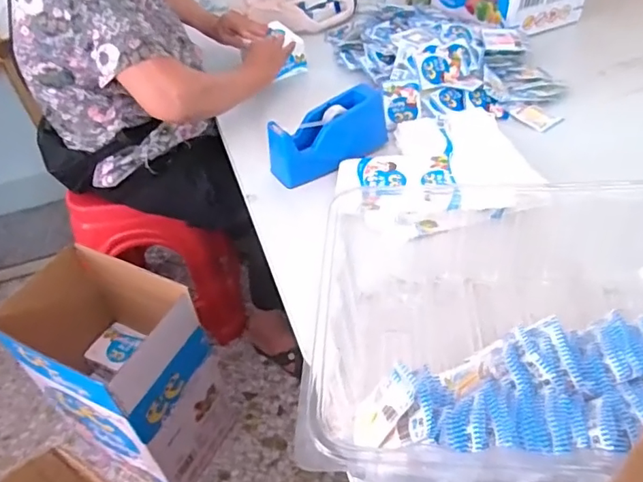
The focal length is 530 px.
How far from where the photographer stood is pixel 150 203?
1.088m

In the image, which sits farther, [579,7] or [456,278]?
[579,7]

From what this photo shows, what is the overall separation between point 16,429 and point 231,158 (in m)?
0.951

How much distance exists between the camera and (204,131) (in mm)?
1145

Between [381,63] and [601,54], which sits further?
[601,54]

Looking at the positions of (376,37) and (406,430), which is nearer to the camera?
(406,430)

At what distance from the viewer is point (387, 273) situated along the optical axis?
707 mm

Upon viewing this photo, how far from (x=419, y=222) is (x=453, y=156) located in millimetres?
158

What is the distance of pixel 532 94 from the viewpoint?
1009mm

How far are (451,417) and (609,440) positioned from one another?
126 millimetres

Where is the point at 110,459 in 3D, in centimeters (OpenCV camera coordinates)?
(-49.9, 51.5, 125.1)

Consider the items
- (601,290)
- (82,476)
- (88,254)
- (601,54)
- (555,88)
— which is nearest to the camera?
(601,290)

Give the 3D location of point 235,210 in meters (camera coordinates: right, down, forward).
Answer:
(-0.188, -0.068, 1.158)

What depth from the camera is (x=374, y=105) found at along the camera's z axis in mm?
895

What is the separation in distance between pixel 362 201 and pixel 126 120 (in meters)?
0.527

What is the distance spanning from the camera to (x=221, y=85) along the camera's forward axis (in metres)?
0.940

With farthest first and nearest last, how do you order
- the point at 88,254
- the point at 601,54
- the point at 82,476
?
the point at 601,54 > the point at 88,254 > the point at 82,476

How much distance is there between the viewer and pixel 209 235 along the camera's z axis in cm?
138.9

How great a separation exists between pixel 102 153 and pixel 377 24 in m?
0.638

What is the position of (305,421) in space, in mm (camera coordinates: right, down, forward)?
(-13, 149, 438)

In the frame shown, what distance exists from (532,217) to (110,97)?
776 millimetres

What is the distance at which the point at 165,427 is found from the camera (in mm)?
1027

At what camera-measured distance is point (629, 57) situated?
1234 millimetres
